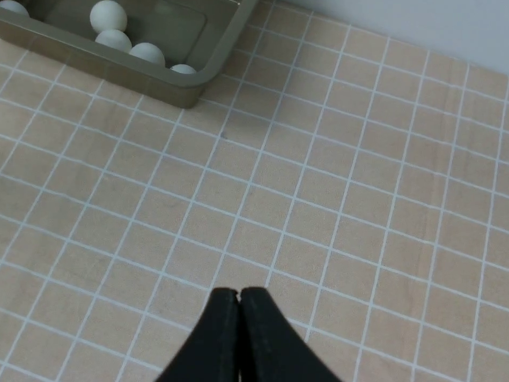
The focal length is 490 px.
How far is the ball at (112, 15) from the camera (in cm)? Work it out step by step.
Real size ≈ 4.0 cm
Edge pixels: (89, 17), (126, 14)
Apparent size = √((126 − 89)² + (17 − 14)²) = 37 px
Distance = focal length × real size ÷ apparent size = 490 × 4.0 ÷ 37 = 53.0 cm
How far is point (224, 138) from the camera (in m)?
0.518
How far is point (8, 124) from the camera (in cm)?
51.4
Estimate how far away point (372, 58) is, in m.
0.569
